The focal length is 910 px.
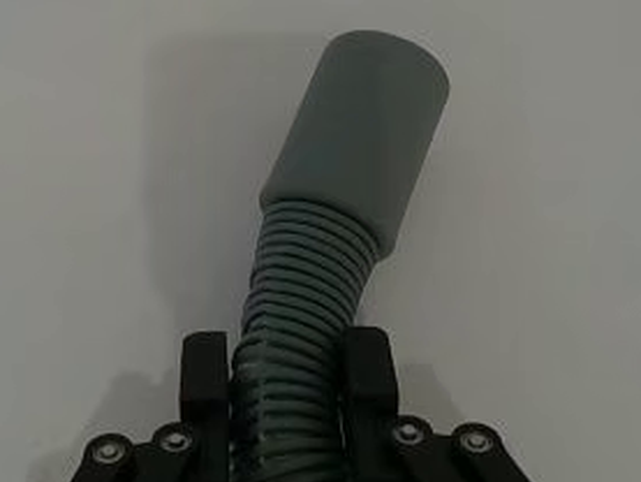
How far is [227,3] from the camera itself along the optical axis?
8.61 inches

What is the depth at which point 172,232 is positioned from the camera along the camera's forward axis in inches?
7.55

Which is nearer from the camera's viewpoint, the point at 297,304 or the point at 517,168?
the point at 297,304

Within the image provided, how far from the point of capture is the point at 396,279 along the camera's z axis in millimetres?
200

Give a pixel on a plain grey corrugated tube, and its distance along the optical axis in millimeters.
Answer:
[299, 304], 167 millimeters

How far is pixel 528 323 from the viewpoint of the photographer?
0.199 metres

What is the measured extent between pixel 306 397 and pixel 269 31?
95 millimetres

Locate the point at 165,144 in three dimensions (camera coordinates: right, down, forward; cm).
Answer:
(-3.5, -2.1, 20.1)

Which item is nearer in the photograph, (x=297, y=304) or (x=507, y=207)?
(x=297, y=304)

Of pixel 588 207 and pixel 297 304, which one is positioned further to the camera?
pixel 588 207

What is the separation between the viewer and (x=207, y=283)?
0.188m

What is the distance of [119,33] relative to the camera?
21.4 cm

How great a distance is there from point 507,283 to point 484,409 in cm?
2.9

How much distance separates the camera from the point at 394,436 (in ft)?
0.498

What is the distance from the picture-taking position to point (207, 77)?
0.209 metres

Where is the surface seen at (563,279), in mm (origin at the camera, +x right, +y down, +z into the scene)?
(53, 8, 203)

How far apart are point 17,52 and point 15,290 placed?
6.1cm

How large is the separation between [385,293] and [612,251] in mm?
51
